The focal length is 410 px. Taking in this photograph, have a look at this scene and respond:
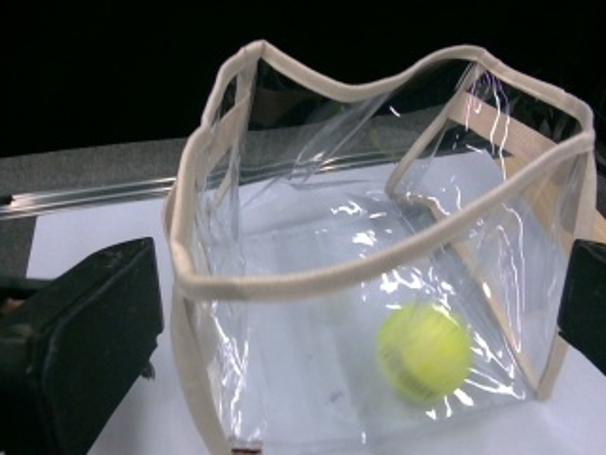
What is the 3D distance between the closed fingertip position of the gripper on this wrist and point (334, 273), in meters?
0.022

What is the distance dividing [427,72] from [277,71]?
0.120 meters

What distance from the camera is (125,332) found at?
2.94 inches

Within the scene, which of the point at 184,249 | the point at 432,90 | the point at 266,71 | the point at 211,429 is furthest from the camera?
the point at 432,90

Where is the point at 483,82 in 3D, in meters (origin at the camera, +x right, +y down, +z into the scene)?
(0.155, -0.124, 0.343)

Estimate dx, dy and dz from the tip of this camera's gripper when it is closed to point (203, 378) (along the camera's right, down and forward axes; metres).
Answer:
(-0.055, 0.054, 0.056)

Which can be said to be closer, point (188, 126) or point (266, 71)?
point (266, 71)

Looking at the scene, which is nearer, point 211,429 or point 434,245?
point 434,245

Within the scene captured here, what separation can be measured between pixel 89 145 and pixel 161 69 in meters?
0.411

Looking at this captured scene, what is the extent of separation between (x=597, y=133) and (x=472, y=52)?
1.419m

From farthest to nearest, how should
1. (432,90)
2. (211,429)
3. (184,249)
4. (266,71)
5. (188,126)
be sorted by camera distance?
(188,126) > (432,90) > (266,71) > (211,429) > (184,249)

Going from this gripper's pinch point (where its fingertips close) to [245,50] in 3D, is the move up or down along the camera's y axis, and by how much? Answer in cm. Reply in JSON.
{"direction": "up", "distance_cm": 11.2}

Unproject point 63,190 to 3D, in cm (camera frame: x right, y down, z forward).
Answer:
(-76.0, -11.8, 134.5)

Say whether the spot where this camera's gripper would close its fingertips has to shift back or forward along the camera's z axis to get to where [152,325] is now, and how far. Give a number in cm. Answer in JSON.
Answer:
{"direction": "back", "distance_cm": 2.8}

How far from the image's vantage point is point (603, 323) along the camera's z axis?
0.075 metres

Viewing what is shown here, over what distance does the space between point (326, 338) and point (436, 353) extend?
3.77 inches

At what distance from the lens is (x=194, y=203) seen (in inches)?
6.36

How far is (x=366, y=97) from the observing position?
266mm

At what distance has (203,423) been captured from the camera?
0.626ft

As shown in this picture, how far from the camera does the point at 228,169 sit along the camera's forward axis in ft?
1.082

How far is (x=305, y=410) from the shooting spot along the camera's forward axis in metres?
0.306

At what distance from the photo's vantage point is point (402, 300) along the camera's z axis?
1.197 feet

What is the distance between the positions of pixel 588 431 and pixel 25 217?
1.423 m

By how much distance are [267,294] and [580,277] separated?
3.26 inches

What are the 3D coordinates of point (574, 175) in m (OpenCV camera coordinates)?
(0.156, -0.030, 0.226)

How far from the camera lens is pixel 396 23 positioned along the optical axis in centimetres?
117.7

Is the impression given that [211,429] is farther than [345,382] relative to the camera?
No
